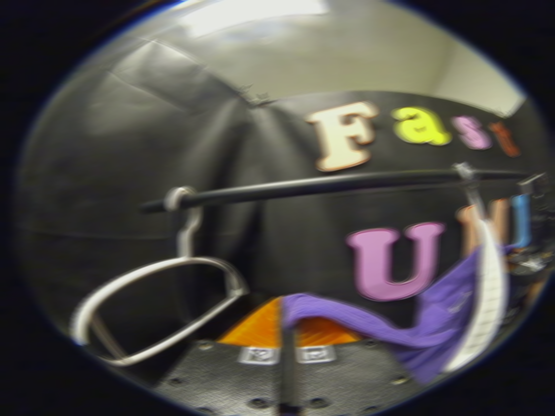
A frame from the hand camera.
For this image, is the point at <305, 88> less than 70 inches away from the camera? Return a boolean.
True
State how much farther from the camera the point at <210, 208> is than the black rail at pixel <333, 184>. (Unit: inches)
It's 10.5 inches deeper.
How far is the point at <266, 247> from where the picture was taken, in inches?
Depth: 21.1 inches.
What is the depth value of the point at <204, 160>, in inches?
Somewhere near 17.0 inches.
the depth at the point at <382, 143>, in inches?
The point at <382, 143> sits about 21.5 inches away.
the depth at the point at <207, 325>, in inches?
I'd say 13.0 inches.
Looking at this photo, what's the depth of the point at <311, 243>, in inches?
Approximately 21.1 inches.
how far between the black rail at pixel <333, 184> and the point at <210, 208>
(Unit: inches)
The distance is about 13.5 inches.
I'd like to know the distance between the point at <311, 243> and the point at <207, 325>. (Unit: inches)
Best guess: 15.3 inches.
